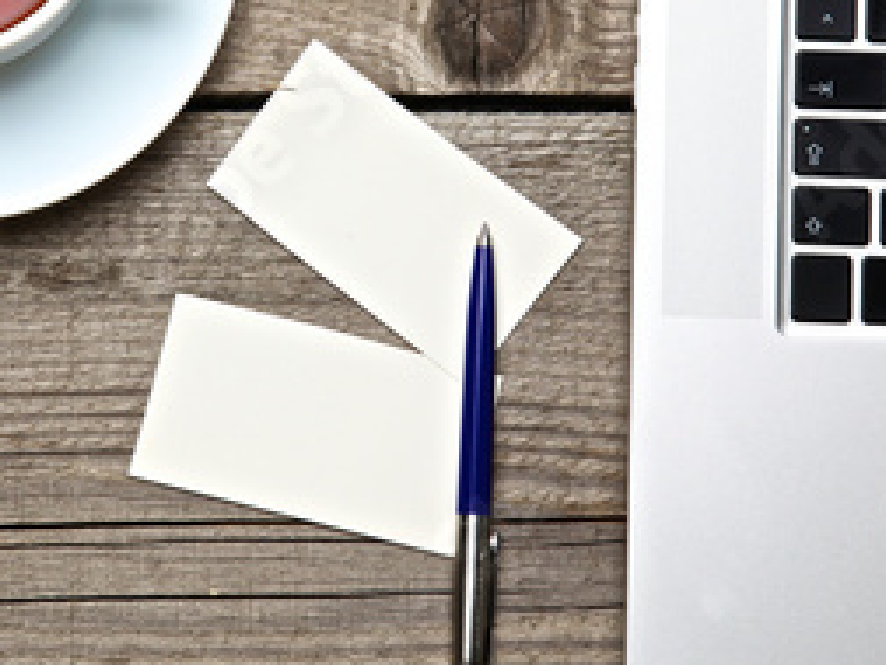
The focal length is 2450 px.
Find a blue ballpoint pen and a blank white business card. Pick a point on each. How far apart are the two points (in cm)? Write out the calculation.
Blue ballpoint pen: at (478, 484), depth ≈ 65.2 cm
Blank white business card: at (386, 204), depth ≈ 66.6 cm
Difference across the image ≈ 7.8 cm
Depth difference = 66.6 - 65.2 = 1.4 cm
Straight-line distance = sqrt(difference across the image^2 + depth difference^2) = sqrt(7.8^2 + 1.4^2) = 7.9 cm
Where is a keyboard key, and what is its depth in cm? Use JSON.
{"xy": [852, 148], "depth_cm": 63.8}
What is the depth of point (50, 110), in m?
0.65
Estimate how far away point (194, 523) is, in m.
0.66
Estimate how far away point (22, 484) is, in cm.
66.5
